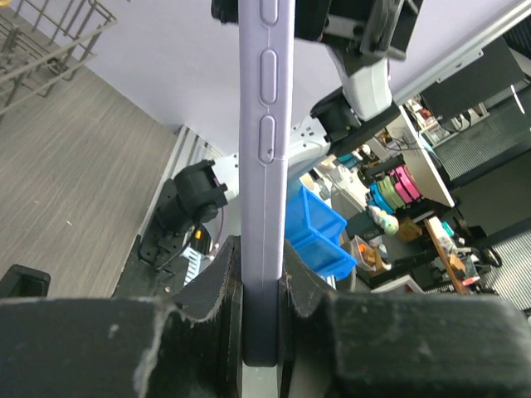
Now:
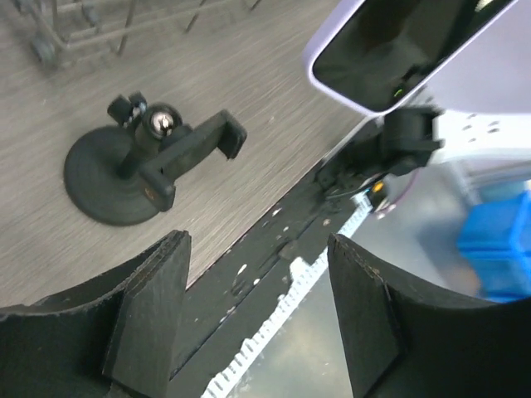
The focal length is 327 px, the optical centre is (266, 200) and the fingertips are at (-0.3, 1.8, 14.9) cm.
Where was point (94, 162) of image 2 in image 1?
out of view
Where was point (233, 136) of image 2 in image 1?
[34, 283]
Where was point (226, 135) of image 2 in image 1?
[25, 284]
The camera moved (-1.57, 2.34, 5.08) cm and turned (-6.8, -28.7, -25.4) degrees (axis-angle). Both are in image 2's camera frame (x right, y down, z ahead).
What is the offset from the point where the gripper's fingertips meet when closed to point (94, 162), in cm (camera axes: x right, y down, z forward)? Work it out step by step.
Match in image 1: out of view, so can't triangulate
Depth ≈ 33.1 cm
Right of the camera = (x - centre x) · depth / focal length = (94 - 266) · 33.1 / 327 = -17.4 cm
Down from the camera = (y - centre y) · depth / focal length = (162 - 200) · 33.1 / 327 = -3.8 cm
From the fingertips = (right, down, depth) - fingertips = (-17.4, -3.8, 33.1) - (-0.3, 1.8, 14.9) = (-17.1, -5.6, 18.2) cm
Between the fingers? no
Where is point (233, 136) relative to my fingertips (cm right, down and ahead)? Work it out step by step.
Match in image 1: (34, 283)
Lens distortion: small
Corrected for the turn = (34, 283) rotated by (6.8, 28.7, 25.4) degrees = (222, 177)
Parallax in y = 177 - 136 = 41 px
Pixels from centre = 177 - 200 = -23 px
Depth = (focal length · move down - pixels from centre · move ahead) / parallax = (327 · 2.34 - (-23) · 5.08) / 41 = (765.18 - (-116.84)) / 41 = 882.02 / 41 = 21.5 cm
Right of the camera = (x - centre x) · depth / focal length = (233 - 266) · 21.5 / 327 = -2.2 cm
Down from the camera = (y - centre y) · depth / focal length = (136 - 200) · 21.5 / 327 = -4.2 cm
From the fingertips = (right, down, depth) - fingertips = (-2.2, -4.2, 21.5) - (-0.3, 1.8, 14.9) = (-1.9, -6.0, 6.6) cm
Between the fingers? no
